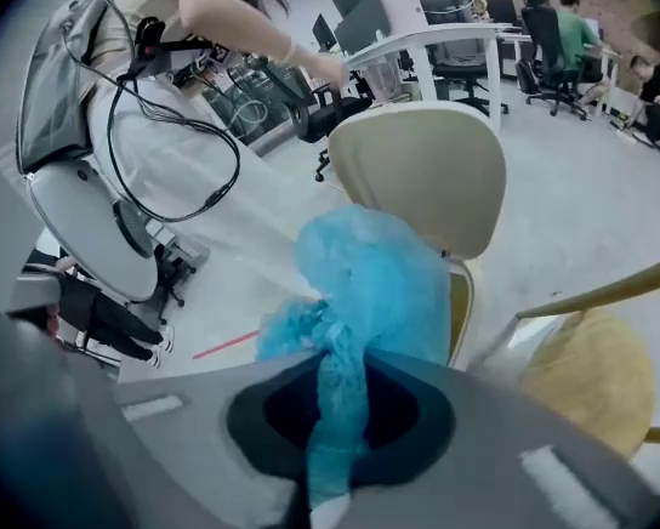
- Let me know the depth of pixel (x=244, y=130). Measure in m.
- About 3.089 m from the camera.
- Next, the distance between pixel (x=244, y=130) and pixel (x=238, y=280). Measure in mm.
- Best guess: 3601 mm.
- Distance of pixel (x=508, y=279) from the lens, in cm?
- Estimated at 48.8 cm.
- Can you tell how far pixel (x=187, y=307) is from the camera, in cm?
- 143.8 cm or so.
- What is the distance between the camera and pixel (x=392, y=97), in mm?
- 1243 mm from the camera.
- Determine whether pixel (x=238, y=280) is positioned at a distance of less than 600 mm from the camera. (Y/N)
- N
